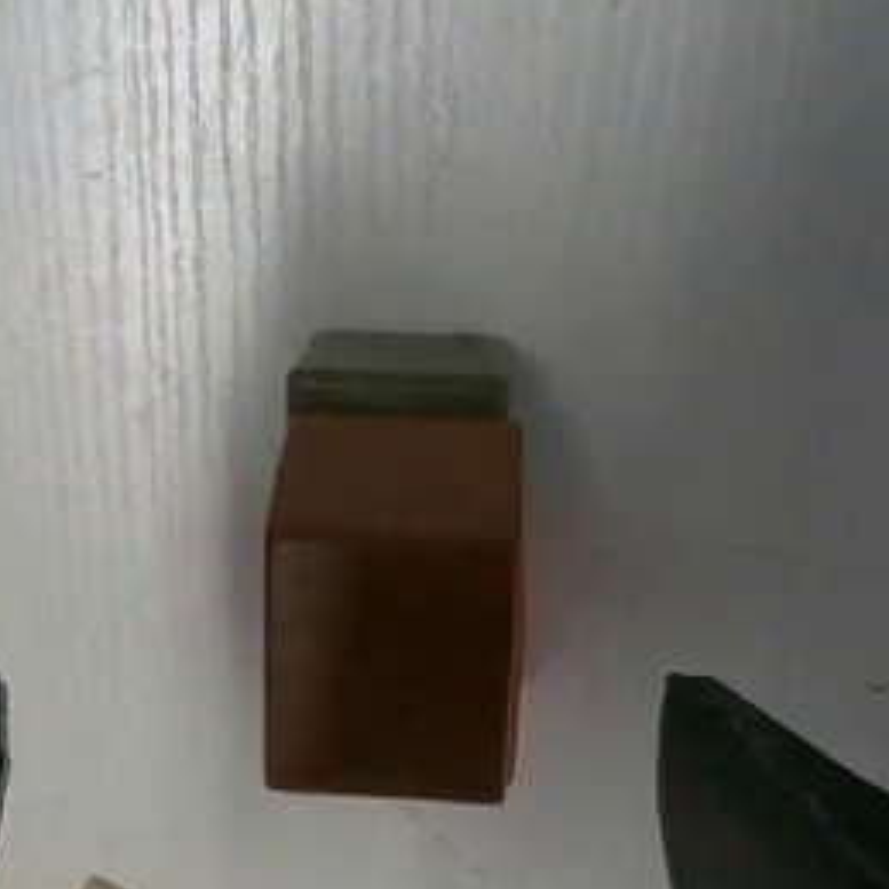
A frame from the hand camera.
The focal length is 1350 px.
Query: how wide would u say the brown block @ <393, 513> is
A rough figure will do. Reply in plain English.
Result: Close to 0.03 m.
Query: From where this photo was taken, how far away is the brown block @ <393, 513>? A rough figure will do. Reply in plain English.
Result: 0.16 m or so.
Query: Give an estimate of the overall length of the brown block @ <393, 513>. A rough figure will do. Reply in plain English.
Result: It's 0.05 m long.
